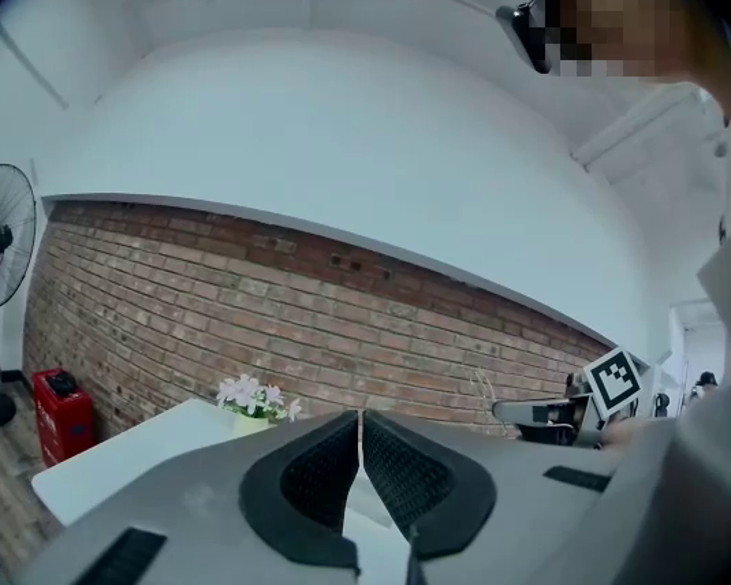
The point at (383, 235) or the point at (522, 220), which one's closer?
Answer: It's the point at (383, 235).
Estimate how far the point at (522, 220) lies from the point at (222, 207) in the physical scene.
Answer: 46 inches or so.
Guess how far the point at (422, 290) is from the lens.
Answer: I'd say 30 inches.
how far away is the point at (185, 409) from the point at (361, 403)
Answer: That's roughly 23 inches.
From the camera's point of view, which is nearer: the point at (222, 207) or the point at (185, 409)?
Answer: The point at (185, 409) is the nearer one.
